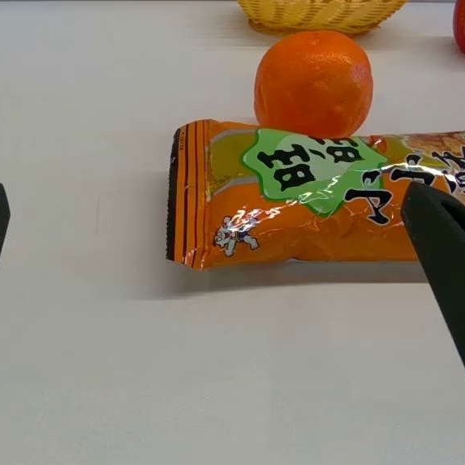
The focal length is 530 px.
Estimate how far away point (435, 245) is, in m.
0.108
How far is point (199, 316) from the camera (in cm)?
25.4
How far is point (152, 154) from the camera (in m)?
0.360
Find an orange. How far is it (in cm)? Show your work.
Position in the image: (313, 83)
Endpoints: (254, 83), (372, 83)
Size in pixels = 372 - 254 = 118 px
Real size ≈ 7.2 cm
Depth = focal length · real size / size in pixels = 530 · 7.2 / 118 = 32.3 cm
